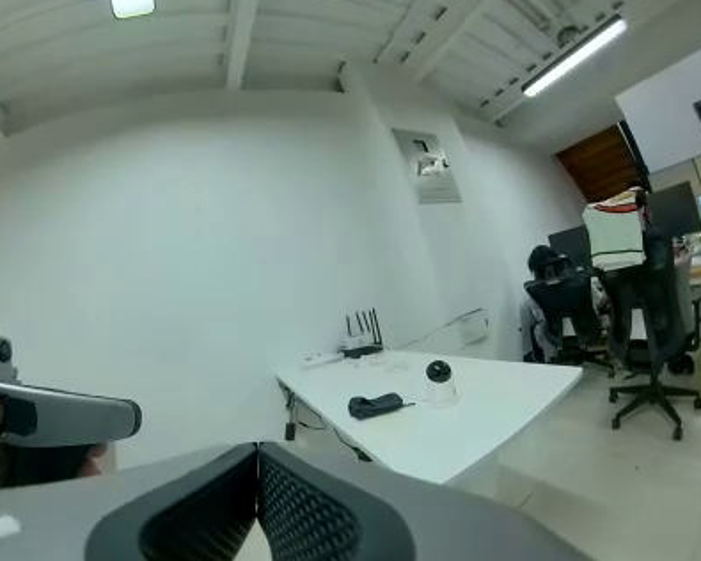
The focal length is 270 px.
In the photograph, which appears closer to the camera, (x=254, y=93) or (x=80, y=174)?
(x=80, y=174)

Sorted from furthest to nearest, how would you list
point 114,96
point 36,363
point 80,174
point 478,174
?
point 478,174
point 114,96
point 80,174
point 36,363

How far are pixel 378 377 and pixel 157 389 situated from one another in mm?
1098

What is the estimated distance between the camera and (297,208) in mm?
1638

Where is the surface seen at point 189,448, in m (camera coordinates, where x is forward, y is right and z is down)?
(1.066, -0.804, 0.895)

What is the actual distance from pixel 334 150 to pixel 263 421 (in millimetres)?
1839

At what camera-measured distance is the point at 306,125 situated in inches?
71.40

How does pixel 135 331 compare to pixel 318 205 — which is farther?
pixel 318 205

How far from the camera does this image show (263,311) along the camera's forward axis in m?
1.415

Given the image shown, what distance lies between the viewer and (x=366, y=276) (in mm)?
1789

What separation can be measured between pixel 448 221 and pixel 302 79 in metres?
1.557

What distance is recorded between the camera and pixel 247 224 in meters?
1.463

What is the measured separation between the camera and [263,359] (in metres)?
1.364

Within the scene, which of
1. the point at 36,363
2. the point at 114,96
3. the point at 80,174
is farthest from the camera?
the point at 114,96

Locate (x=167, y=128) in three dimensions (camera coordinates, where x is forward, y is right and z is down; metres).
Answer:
(1.328, -1.057, -1.009)

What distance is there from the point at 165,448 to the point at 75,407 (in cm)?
146.4

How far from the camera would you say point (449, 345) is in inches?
69.83

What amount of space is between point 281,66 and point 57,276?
211.4 cm

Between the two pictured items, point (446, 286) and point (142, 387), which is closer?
point (142, 387)

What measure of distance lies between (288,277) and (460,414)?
1163 millimetres

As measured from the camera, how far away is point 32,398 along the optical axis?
0.062 metres

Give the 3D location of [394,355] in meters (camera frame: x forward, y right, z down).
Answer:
(1.295, 0.221, 0.354)

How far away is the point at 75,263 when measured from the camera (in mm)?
938
